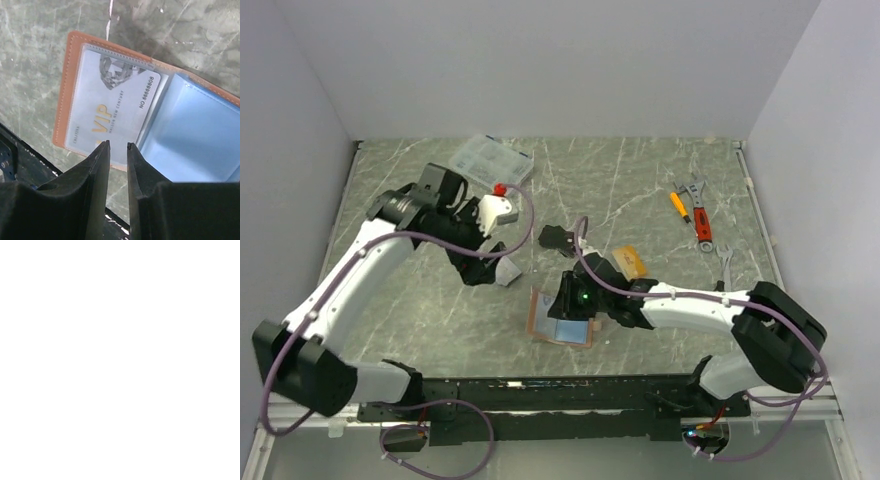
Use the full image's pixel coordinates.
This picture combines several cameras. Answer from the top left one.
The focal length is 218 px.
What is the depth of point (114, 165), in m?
0.191
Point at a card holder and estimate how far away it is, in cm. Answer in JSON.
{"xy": [69, 85], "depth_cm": 16.3}
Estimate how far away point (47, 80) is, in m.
0.240
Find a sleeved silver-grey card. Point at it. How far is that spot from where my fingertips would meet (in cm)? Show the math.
Where the fingertips would meet: pixel (117, 146), depth ≈ 14.9 cm
Sleeved silver-grey card: pixel (110, 107), depth ≈ 16.2 cm
Forward = object depth - fingertip depth = 16.2 - 14.9 = 1.3 cm
Right of the fingertips ≈ -0.6 cm
Down from the fingertips ≈ -2.7 cm
Total distance = √(forward² + right² + down²) = √(1.3² + (-0.6)² + (-2.7)²) = 3.1 cm
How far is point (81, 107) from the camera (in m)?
0.167
